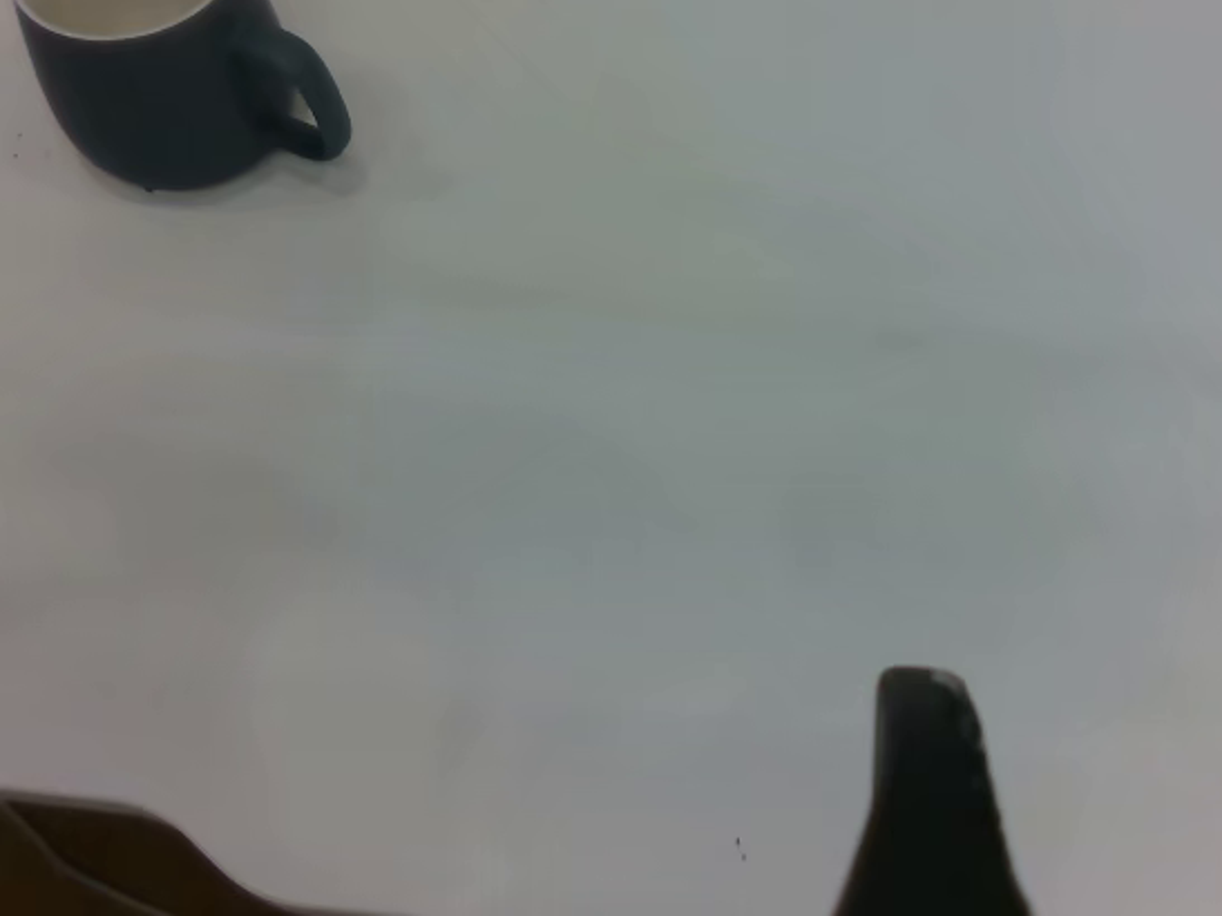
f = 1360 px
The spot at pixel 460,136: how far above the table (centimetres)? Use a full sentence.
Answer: The spot at pixel 460,136 is 0.0 centimetres above the table.
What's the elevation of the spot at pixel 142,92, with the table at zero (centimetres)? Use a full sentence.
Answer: Relative to the table, the height of the spot at pixel 142,92 is 6.5 centimetres.
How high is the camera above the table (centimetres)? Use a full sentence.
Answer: The camera is 46.3 centimetres above the table.
